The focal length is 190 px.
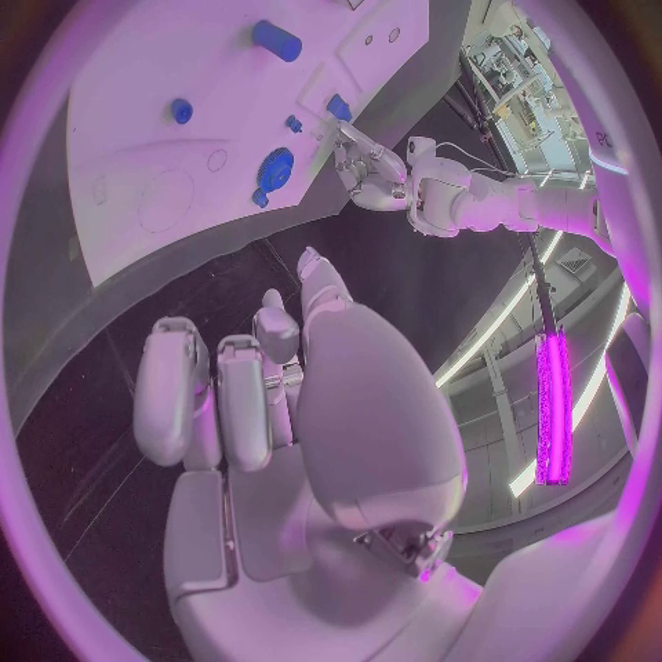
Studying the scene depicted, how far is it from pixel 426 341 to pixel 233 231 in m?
1.126

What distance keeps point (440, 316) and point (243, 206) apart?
3.623 ft

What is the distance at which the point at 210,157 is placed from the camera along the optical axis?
138 mm

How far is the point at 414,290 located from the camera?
3.103ft

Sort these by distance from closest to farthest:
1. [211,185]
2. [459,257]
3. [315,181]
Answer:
1. [211,185]
2. [315,181]
3. [459,257]

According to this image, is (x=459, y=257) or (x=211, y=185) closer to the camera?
(x=211, y=185)

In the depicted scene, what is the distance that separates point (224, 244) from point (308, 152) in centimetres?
19.3

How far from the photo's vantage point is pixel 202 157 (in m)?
0.130

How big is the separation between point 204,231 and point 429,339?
3.882 feet

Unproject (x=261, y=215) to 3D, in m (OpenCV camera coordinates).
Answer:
(-0.121, -0.176, 0.322)

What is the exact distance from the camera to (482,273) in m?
0.832

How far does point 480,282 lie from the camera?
33.62 inches

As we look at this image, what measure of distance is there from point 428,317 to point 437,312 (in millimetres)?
67

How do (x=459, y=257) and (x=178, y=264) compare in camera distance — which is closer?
(x=178, y=264)

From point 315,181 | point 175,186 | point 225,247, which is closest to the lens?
point 175,186

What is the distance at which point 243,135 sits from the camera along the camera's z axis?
148mm

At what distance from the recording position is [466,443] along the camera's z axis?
1879mm

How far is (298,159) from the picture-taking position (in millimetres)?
260

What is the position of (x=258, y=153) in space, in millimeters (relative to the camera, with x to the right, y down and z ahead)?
(-83, -179, 187)

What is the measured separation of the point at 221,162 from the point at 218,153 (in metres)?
0.011

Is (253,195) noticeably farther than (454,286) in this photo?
No

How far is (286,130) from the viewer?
0.608ft

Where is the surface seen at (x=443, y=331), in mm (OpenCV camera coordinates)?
(743, 9, 1019)
